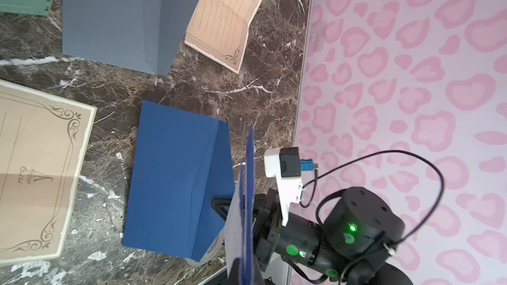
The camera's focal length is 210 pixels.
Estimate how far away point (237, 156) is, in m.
0.48
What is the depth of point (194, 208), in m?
0.32
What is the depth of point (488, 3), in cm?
40.8
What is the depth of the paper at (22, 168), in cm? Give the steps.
Real size ≈ 18.7 cm
Endpoints: (22, 86), (22, 260)
Apparent size = 260 − 86 = 174 px
Depth = focal length × real size ÷ apparent size = 210 × 18.7 ÷ 174 = 22.6 cm
